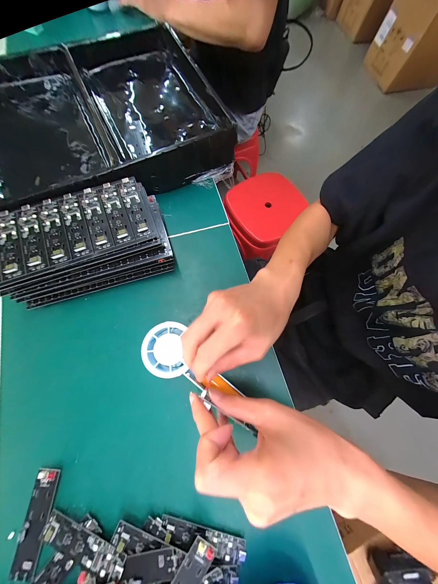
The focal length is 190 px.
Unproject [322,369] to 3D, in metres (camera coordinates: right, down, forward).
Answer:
(0.212, 0.160, 0.395)

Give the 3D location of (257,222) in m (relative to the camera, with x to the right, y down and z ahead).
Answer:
(0.143, -0.260, 0.717)

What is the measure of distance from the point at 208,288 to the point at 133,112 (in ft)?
1.120

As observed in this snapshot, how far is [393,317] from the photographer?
0.235 m

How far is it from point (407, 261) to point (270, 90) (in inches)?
41.75

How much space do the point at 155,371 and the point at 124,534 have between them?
6.41 inches

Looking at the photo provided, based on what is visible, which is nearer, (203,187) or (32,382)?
(32,382)

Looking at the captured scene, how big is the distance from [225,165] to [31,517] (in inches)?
20.50

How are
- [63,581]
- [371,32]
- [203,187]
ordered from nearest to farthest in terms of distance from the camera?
[63,581]
[203,187]
[371,32]

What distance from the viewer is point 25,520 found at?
0.199m

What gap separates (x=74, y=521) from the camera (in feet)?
0.659

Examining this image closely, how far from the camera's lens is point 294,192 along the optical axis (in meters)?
0.715

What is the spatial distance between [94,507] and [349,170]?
1.744 feet

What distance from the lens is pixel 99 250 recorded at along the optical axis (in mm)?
230

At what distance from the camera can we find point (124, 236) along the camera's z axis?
0.771ft

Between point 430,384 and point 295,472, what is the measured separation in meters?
0.208

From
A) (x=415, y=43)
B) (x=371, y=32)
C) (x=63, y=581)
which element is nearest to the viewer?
(x=63, y=581)

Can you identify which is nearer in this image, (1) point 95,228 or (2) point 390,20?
(1) point 95,228

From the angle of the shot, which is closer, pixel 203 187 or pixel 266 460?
pixel 266 460

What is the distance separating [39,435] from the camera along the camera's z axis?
0.226 metres

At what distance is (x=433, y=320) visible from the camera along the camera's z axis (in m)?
0.199

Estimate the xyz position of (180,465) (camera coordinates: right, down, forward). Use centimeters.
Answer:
(-4.8, 21.3, 23.5)

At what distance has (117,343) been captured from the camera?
0.267m
